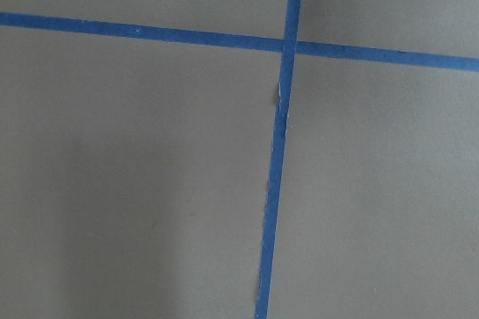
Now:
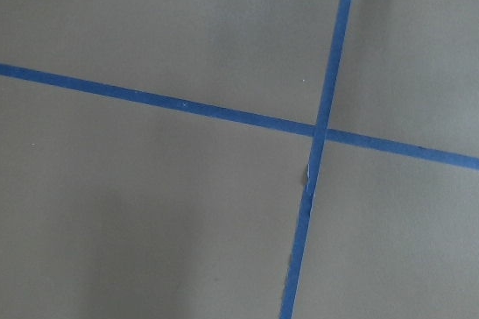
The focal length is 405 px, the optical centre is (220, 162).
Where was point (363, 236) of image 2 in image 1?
[344, 153]
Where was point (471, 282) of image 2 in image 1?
[460, 190]
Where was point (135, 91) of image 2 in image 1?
[81, 21]
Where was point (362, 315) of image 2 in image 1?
[348, 236]
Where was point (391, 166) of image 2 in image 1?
[369, 75]
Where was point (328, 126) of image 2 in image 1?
[298, 38]
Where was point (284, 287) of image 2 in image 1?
[264, 214]
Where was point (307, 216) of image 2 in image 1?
[282, 138]
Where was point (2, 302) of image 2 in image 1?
out of view
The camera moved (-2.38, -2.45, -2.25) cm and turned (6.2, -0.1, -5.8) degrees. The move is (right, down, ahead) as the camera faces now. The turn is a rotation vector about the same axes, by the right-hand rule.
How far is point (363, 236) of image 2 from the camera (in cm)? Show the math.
In image 1: (344, 153)
Lens distortion: small
With the camera's turn undone = (344, 153) rotated by (-6.2, 0.1, 5.8) degrees = (343, 210)
Disparity in y = 210 − 236 = -26 px
Pixels from centre = 210 − 162 = 48 px
Depth = (focal length × move down − pixels from centre × move ahead) / disparity = (405 × (-2.45) − 48 × (-2.25)) / (-26) = (-992.25 − (-108)) / (-26) = -884.25 / (-26) = 34.0 cm
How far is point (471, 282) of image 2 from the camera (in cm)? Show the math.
In image 1: (460, 190)
Lens distortion: small
With the camera's turn undone = (460, 190) rotated by (-6.2, 0.1, 5.8) degrees = (459, 259)
Disparity in y = 259 − 282 = -23 px
Pixels from centre = 259 − 162 = 97 px
Depth = (focal length × move down − pixels from centre × move ahead) / disparity = (405 × (-2.45) − 97 × (-2.25)) / (-23) = (-992.25 − (-218.25)) / (-23) = -774 / (-23) = 33.7 cm
